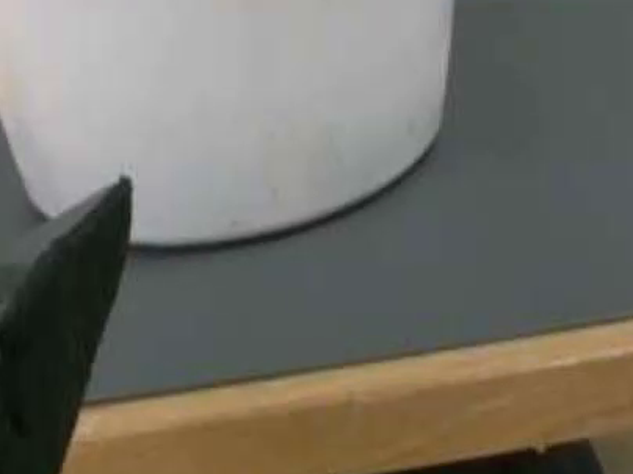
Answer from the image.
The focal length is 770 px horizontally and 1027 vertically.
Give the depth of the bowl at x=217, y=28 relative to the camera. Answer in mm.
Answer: 258 mm
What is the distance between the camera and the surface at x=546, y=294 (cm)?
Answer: 25.8 cm
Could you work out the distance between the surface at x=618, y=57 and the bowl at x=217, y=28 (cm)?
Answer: 26.0 cm
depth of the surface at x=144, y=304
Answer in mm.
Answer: 280 mm
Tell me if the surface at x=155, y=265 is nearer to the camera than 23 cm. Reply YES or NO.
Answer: NO
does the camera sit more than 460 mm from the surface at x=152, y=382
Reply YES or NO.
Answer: NO
